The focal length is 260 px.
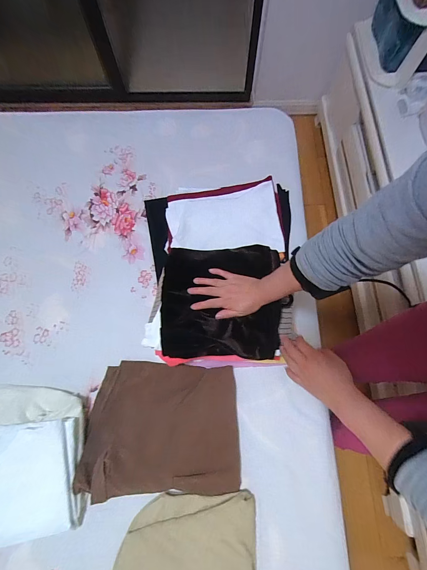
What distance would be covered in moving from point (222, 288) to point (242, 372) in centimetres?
24.3

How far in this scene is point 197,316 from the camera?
0.57 meters

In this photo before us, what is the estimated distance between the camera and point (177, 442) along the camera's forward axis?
23.58 inches

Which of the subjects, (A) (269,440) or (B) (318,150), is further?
(B) (318,150)

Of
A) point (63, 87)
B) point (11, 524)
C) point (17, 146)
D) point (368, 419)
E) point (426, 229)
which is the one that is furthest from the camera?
point (63, 87)

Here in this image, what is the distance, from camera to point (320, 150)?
151.5 centimetres

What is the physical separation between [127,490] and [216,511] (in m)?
0.20

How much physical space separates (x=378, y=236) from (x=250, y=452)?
55.2 cm

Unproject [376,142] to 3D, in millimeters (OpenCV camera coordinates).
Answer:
(745, -642, 1223)

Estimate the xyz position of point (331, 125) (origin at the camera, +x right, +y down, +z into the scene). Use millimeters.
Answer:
(637, -850, 1453)

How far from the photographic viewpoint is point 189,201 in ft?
2.54

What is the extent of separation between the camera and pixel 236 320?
571 millimetres

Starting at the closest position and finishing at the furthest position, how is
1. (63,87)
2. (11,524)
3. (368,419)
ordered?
1. (368,419)
2. (11,524)
3. (63,87)

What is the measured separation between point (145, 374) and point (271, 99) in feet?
5.12

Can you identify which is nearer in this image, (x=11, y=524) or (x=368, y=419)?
(x=368, y=419)

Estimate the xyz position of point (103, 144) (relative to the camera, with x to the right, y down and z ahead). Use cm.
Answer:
(-35.4, -44.8, 88.8)

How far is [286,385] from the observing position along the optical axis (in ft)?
2.14

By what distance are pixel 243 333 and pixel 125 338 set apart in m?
0.34

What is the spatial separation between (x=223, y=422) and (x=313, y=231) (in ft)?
3.45

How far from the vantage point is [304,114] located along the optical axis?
1512 mm

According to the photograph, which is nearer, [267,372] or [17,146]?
[267,372]

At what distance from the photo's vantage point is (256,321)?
0.57 meters

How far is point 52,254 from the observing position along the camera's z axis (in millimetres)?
788
